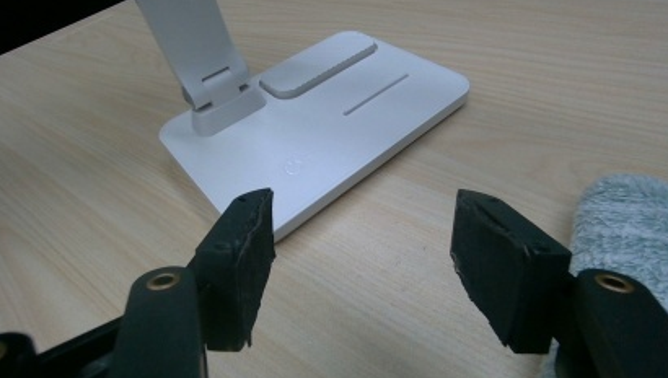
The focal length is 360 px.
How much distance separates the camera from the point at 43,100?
31.4cm

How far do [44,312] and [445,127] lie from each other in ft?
0.746

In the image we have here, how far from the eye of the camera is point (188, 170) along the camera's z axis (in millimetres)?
201

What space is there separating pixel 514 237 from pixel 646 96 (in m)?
0.210

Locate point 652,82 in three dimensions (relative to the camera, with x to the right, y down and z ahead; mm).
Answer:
(194, -65, 216)

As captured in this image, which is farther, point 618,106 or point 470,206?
point 618,106

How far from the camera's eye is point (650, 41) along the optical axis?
0.808ft

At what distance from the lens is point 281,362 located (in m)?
0.133

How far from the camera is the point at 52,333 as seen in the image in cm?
15.4

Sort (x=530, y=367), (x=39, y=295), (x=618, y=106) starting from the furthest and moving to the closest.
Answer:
(x=618, y=106) → (x=39, y=295) → (x=530, y=367)

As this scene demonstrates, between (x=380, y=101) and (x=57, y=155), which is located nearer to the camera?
(x=380, y=101)

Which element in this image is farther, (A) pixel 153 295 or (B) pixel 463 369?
(B) pixel 463 369

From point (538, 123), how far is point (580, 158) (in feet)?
0.110

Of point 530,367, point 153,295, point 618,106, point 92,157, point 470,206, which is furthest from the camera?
point 92,157

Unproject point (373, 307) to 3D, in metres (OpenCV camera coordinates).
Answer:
(0.016, 0.048, 0.143)

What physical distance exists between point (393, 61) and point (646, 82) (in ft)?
0.506

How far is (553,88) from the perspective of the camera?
0.738 ft

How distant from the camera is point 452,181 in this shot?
183mm

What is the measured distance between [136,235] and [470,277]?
6.73 inches

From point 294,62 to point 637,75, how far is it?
222 millimetres

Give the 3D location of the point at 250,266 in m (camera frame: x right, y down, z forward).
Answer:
(-0.018, 0.017, 0.076)

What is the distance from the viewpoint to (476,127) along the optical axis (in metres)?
0.209

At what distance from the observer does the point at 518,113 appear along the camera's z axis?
213 millimetres
